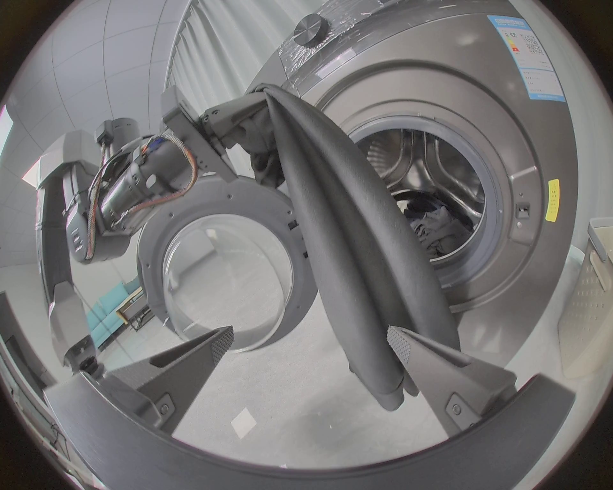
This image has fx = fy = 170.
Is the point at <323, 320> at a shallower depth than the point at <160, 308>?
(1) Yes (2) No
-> 2
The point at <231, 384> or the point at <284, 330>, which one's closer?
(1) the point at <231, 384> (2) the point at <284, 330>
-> 2
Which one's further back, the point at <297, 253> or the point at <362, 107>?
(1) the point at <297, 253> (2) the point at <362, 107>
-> 1
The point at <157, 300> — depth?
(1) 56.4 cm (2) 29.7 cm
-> 2
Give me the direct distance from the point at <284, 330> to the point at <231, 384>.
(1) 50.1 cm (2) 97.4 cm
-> 1
